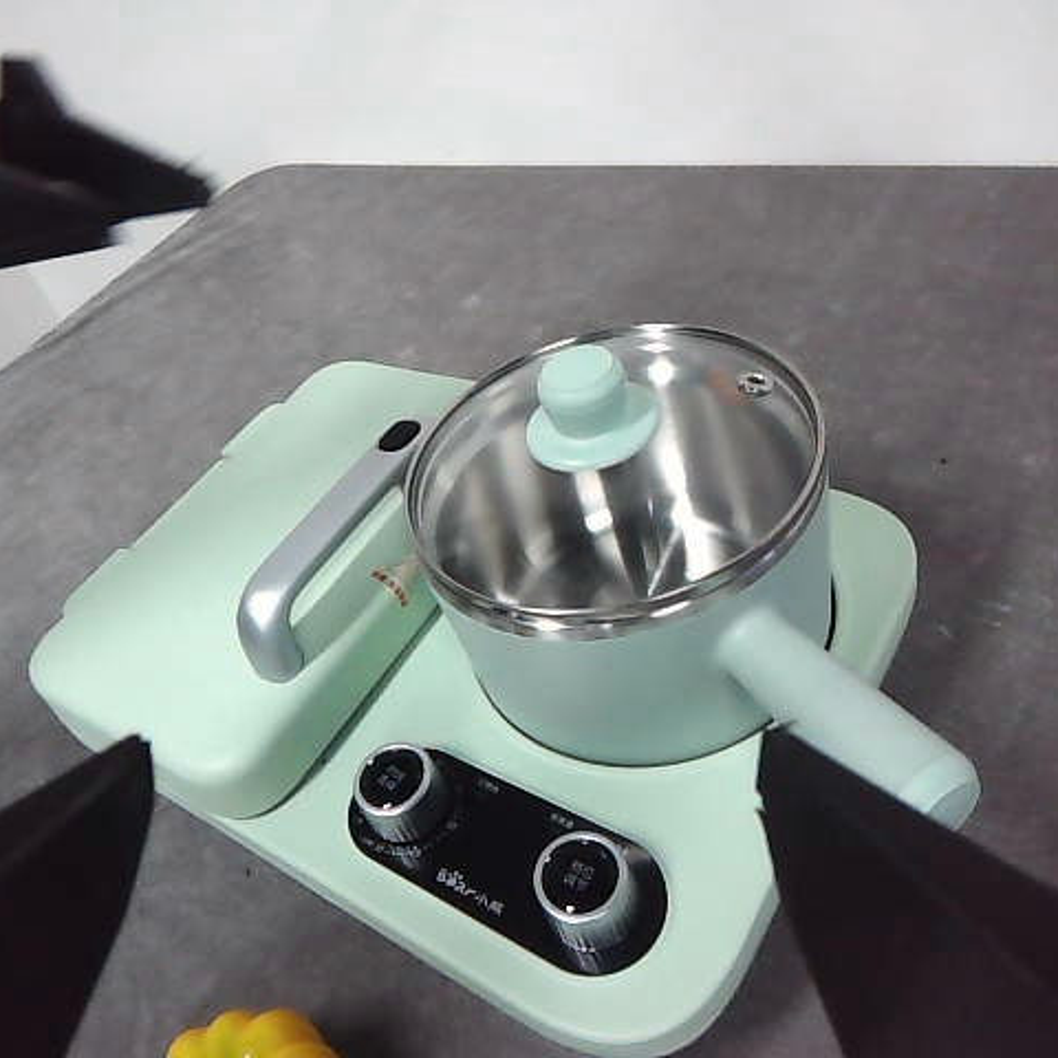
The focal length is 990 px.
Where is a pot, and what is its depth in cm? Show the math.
Pixel: (616, 501)
Endpoints: (598, 763), (672, 326)
Span in the image = √((672 - 598)² + (763 - 326)²) = 443 px
Physical span ≈ 17.3 cm
Depth = focal length × physical span / span in the image = 990 × 17.3 / 443 = 38.7 cm
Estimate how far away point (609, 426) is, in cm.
34.9
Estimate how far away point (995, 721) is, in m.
0.405
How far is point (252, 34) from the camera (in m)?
0.959
